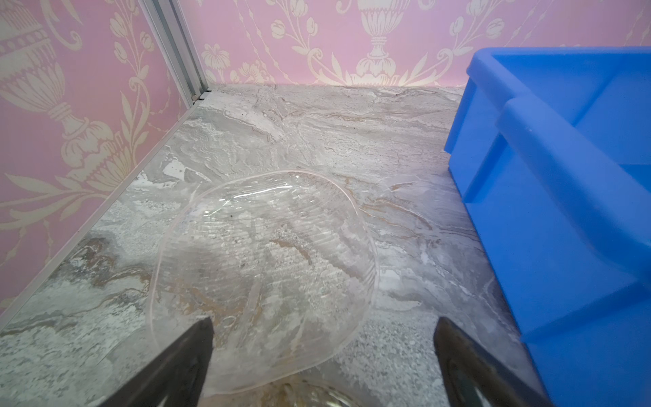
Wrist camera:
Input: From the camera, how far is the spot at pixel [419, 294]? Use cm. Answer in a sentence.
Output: The camera is separated from the spot at pixel [419, 294] by 15 cm.
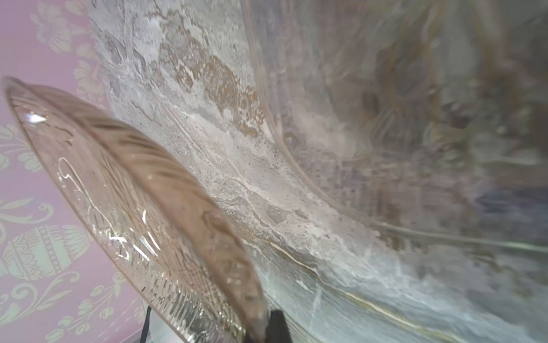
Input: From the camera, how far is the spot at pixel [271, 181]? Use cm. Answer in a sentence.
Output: The camera is separated from the spot at pixel [271, 181] by 15 cm.
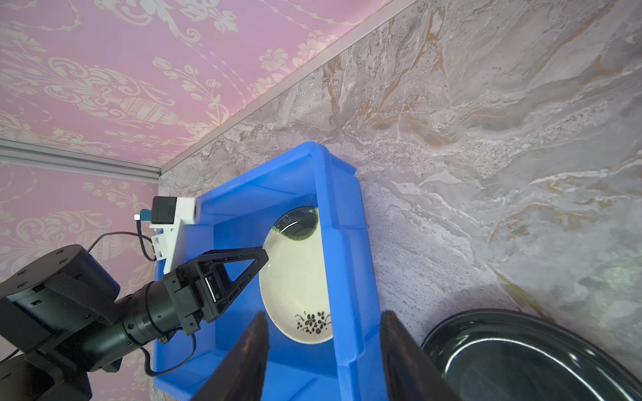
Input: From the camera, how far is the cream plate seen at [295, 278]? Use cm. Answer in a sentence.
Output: The camera is separated from the cream plate seen at [295, 278] by 31 cm.
